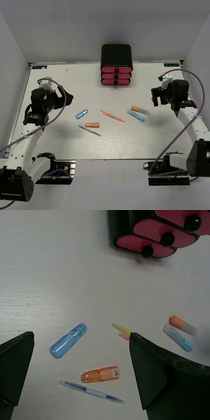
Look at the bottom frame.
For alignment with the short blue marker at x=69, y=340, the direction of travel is left.
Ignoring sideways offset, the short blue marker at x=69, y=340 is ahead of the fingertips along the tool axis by 0.089 m.
